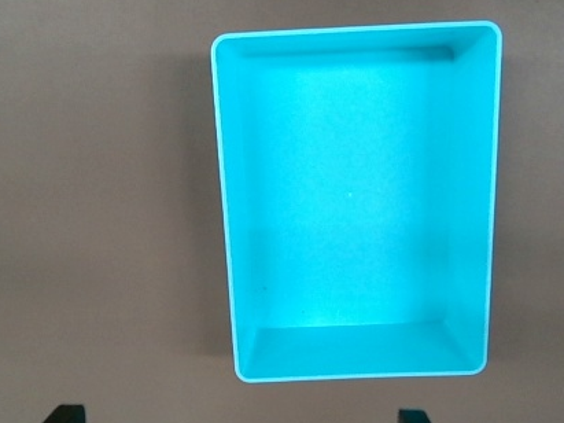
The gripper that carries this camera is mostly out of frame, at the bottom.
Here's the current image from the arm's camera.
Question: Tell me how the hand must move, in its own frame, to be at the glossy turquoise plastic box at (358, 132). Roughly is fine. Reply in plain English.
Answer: For the tool tip to get to the glossy turquoise plastic box at (358, 132), move it 9 cm to the right, 11 cm up and 41 cm forward.

